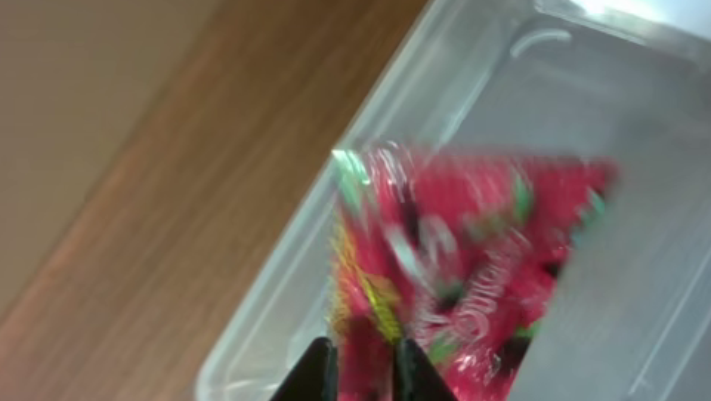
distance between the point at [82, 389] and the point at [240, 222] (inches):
7
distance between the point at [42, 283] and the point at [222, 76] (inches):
9
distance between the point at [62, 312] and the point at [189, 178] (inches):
6
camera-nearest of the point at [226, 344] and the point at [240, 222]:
point at [226, 344]
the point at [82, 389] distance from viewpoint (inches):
15
